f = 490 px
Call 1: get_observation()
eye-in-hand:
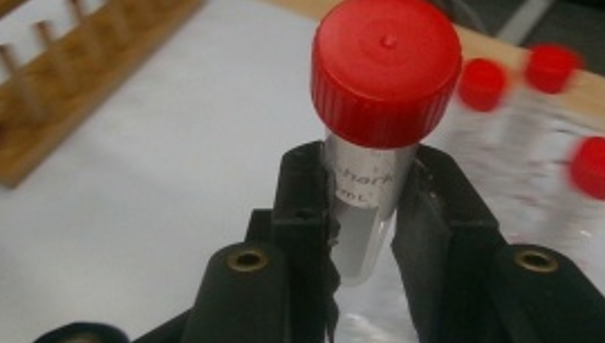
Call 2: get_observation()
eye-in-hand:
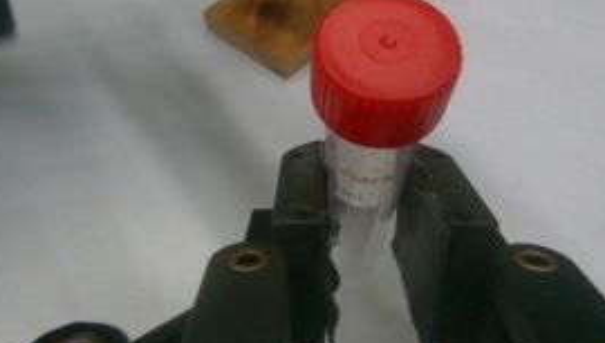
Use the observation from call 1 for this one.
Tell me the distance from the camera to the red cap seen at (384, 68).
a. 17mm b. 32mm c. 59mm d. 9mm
c

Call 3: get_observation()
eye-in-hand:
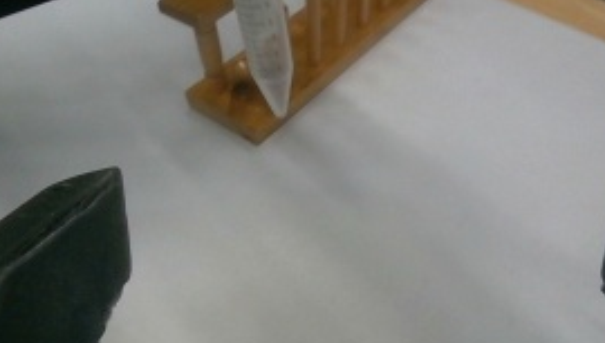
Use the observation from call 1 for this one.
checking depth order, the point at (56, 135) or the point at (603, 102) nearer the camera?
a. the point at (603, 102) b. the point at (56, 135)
b

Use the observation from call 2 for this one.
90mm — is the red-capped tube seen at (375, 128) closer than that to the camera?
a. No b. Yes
b

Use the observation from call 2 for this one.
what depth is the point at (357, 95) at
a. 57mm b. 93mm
a

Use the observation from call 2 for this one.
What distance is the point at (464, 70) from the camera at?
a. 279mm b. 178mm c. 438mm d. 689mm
a

